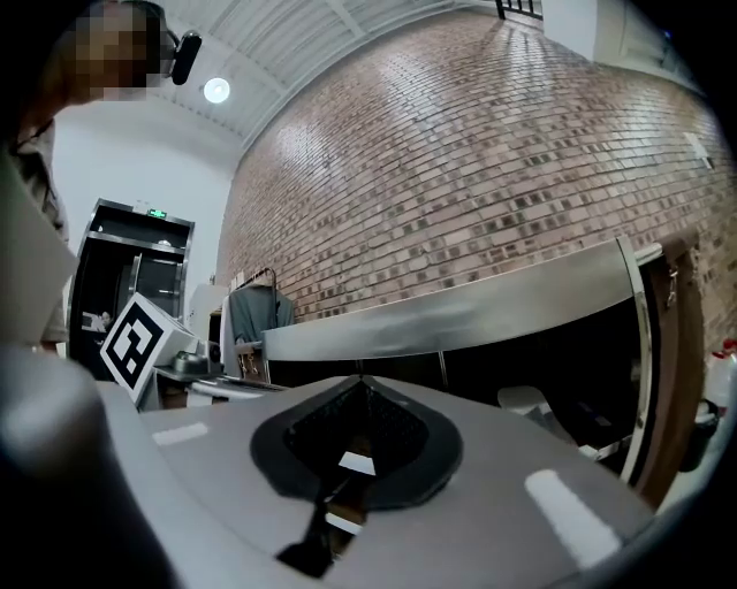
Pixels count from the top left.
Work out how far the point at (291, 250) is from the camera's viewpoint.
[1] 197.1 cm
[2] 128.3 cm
[2] 128.3 cm
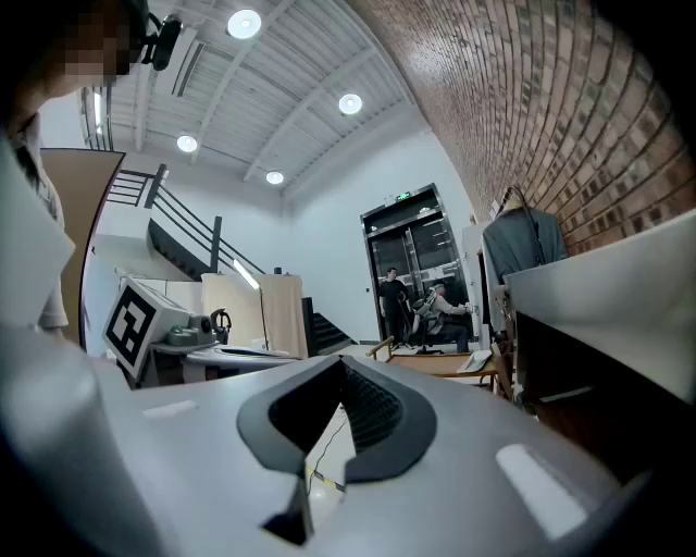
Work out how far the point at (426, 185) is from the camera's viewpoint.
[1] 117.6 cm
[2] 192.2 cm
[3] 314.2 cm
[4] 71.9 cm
[3] 314.2 cm
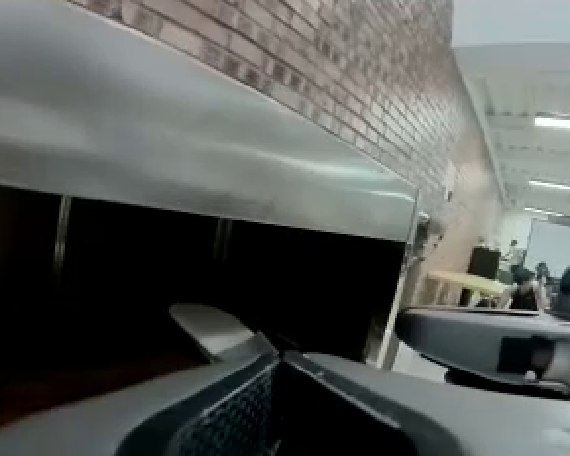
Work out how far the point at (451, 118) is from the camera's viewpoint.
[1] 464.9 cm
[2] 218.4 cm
[2] 218.4 cm
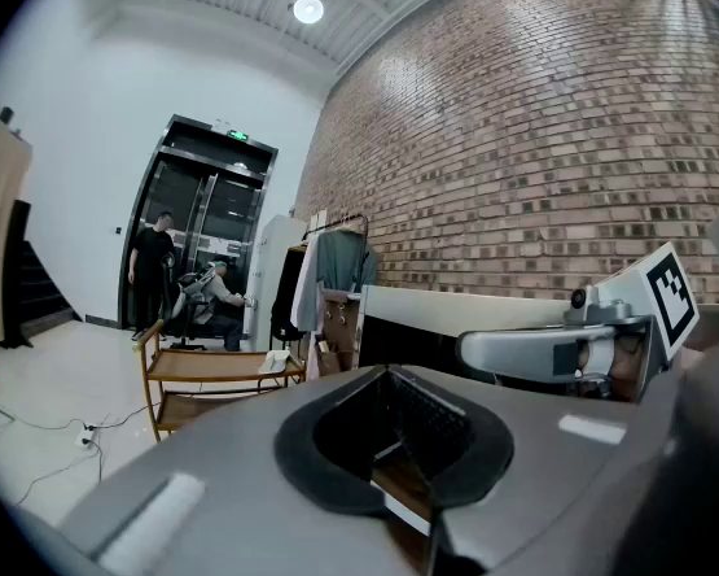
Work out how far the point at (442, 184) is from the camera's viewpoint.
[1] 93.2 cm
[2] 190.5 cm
[1] 93.2 cm
